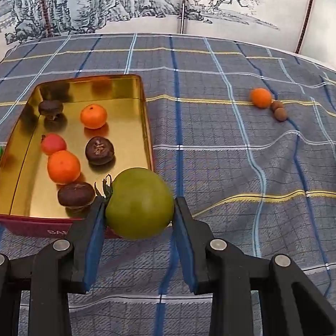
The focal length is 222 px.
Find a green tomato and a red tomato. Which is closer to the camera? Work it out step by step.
Green tomato: pixel (139, 203), depth: about 9.7 cm
Red tomato: pixel (53, 144), depth: about 27.0 cm
Comparison: 9.7 < 27.0
Closer: green tomato
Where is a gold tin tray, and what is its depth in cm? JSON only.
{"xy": [127, 89], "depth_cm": 35.9}
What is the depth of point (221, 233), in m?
0.20
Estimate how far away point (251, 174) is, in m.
0.24
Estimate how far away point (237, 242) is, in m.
0.20
